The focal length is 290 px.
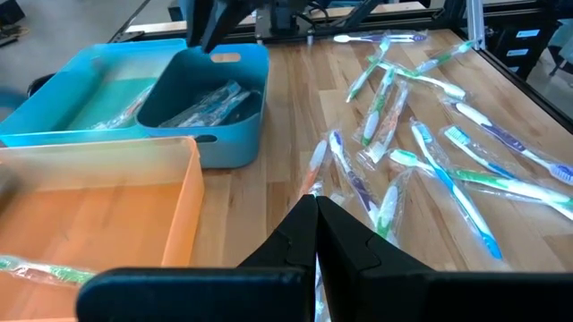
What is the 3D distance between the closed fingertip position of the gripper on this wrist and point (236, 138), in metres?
0.232

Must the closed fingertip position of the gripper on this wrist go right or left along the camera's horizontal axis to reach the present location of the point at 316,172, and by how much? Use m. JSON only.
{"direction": "right", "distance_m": 0.024}

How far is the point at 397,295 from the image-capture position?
43 millimetres

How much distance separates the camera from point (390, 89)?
1.534 ft

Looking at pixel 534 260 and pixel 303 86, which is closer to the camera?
pixel 534 260

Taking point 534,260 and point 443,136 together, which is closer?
point 534,260

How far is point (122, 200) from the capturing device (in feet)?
1.132

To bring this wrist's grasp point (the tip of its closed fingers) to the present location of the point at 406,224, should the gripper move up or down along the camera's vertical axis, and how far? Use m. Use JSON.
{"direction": "down", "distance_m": 0.044}

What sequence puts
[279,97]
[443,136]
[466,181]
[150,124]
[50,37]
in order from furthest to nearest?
[50,37] → [279,97] → [443,136] → [150,124] → [466,181]

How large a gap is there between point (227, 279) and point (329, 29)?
0.667 m

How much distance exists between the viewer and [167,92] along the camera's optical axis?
1.325 ft

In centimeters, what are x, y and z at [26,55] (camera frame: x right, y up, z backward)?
(-259.1, 107.5, -284.0)

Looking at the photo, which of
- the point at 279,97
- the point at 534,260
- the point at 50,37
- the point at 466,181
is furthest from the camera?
the point at 50,37

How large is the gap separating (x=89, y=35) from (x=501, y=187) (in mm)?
3932

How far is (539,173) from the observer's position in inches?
13.06

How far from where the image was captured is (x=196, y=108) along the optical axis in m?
0.406

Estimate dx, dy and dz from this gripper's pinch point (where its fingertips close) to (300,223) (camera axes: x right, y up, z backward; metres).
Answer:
(-0.007, 0.003, 0.030)

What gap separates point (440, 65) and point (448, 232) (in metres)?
0.354

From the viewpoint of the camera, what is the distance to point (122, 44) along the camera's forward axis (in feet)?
1.702

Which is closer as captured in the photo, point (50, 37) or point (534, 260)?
point (534, 260)

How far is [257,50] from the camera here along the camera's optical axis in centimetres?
44.5

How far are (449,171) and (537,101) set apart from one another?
0.232m

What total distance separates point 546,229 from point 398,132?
0.613 ft

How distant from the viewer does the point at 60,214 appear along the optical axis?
0.336 m

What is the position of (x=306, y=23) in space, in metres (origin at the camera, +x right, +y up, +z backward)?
(0.040, 0.309, -0.636)

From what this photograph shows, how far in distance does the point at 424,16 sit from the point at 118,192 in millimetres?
693

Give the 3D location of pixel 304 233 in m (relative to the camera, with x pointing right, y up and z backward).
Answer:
(0.004, -0.018, -0.074)
